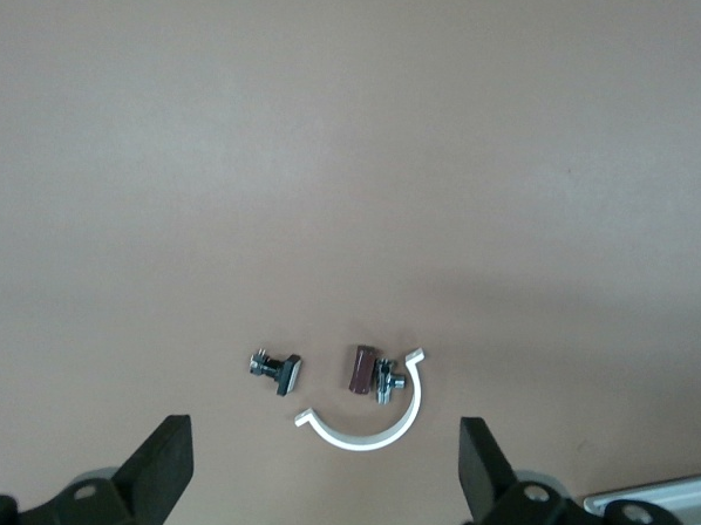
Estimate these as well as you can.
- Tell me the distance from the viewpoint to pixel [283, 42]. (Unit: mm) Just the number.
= 576
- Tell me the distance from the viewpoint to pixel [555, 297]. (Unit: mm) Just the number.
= 609
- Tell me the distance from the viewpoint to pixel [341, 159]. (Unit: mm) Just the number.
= 593
